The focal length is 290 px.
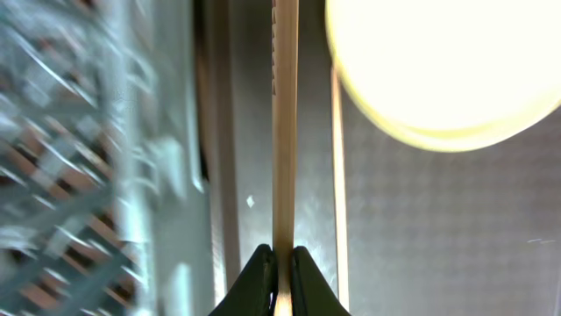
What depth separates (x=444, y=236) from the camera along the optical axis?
22.8 centimetres

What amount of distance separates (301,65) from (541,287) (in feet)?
0.896

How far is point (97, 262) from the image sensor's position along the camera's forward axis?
0.687ft

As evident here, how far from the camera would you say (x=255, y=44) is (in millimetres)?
198

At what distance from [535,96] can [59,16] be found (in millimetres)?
334

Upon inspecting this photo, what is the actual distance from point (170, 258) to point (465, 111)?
0.809ft

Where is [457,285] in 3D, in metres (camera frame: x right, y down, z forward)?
(0.145, 0.106, 0.235)

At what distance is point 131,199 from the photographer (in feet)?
0.662

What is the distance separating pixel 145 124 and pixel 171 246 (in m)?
0.091

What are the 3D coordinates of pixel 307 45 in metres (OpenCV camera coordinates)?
(0.017, -0.080, 0.200)

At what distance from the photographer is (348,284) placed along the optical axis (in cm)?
23.0

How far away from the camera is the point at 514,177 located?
22.3cm

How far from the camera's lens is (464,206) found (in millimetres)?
225

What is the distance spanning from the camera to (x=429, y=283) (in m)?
0.233

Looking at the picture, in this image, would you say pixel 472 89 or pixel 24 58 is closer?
pixel 24 58

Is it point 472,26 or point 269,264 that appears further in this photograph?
point 472,26

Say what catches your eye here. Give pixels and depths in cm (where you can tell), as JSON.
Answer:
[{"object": "wooden chopstick", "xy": [284, 132], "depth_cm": 8.1}, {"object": "tray", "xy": [135, 193]}]

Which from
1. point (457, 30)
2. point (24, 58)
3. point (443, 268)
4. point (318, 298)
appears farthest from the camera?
point (443, 268)
